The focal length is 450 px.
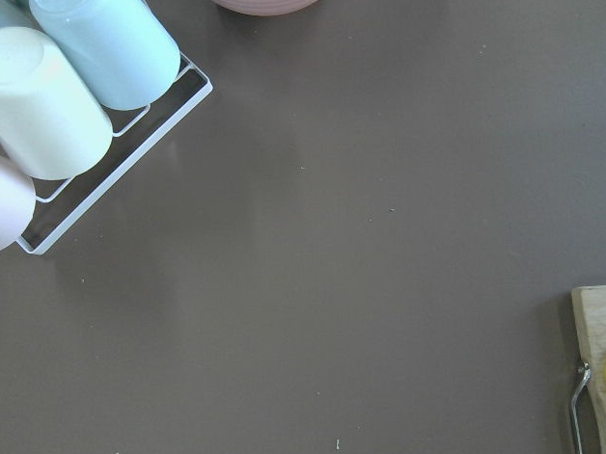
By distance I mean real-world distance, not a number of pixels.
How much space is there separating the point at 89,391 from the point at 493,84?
1.513ft

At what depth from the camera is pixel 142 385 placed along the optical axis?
388 millimetres

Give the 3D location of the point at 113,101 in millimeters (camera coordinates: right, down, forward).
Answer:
(-140, -92, 332)

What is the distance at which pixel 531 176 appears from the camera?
0.409 meters

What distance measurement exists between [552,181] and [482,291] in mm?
121

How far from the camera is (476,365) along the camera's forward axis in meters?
0.383

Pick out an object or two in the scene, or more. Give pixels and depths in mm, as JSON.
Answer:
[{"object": "cup rack", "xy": [132, 163], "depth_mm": 419}]

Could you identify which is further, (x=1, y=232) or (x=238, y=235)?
(x=238, y=235)

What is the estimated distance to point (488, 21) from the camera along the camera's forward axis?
0.435m

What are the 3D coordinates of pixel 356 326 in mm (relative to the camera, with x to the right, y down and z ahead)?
(47, 87, 392)

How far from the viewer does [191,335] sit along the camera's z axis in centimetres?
39.4

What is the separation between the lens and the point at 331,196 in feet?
1.350

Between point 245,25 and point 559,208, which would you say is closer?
point 559,208

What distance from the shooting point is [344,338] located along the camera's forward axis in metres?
0.390

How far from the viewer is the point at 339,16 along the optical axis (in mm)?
440

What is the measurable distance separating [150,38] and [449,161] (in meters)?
0.270

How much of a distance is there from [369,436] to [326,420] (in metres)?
0.038

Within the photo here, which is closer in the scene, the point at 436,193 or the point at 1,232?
the point at 1,232
